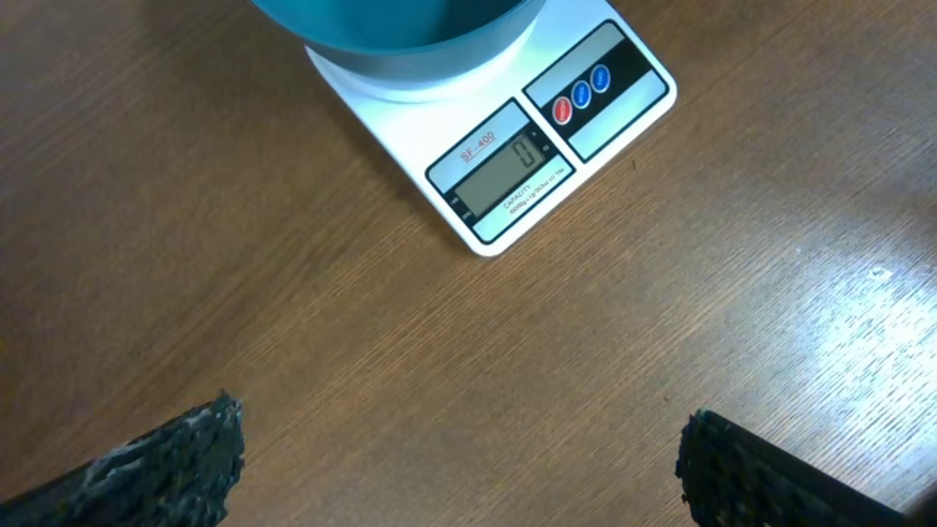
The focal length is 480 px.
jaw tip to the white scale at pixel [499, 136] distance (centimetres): 20.5
